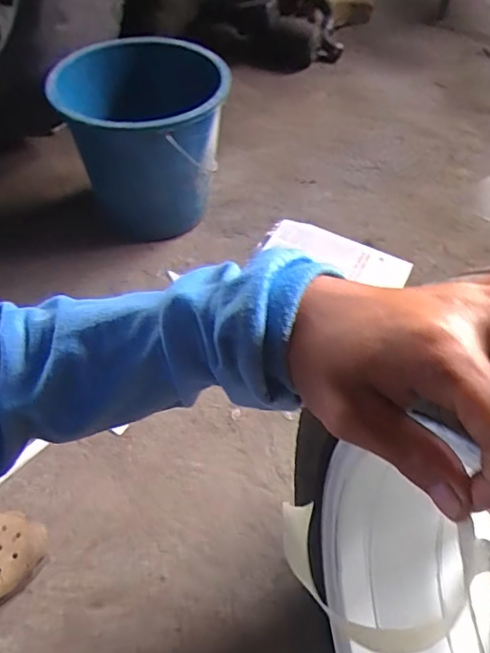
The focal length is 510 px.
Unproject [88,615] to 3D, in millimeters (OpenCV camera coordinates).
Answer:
(-188, 347, 608)

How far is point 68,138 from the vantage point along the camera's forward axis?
1180 mm

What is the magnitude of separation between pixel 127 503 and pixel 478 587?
1.428 feet

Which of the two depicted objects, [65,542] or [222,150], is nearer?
[65,542]

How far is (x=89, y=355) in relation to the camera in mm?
265

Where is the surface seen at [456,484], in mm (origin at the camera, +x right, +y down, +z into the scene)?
(71, 53, 171)

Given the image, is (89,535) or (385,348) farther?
(89,535)

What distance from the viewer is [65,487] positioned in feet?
2.301

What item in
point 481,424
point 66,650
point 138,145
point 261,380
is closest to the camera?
point 481,424

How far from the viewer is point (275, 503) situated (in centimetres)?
68.8

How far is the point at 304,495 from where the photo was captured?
48.4 centimetres

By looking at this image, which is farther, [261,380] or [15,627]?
[15,627]

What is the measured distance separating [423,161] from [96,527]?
1.062 meters

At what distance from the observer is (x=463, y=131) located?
1310mm

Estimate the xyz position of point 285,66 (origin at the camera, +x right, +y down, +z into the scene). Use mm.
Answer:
(136, -864, 1685)

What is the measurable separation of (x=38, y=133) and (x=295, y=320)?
118.6 centimetres

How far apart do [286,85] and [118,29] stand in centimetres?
58.8

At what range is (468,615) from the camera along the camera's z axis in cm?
48.8

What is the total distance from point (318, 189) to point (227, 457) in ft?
2.170

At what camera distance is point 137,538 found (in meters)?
0.663

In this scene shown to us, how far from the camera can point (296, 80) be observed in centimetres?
150.4

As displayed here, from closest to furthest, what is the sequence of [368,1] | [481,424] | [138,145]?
[481,424], [138,145], [368,1]

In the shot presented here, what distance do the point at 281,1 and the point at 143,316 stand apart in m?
1.630
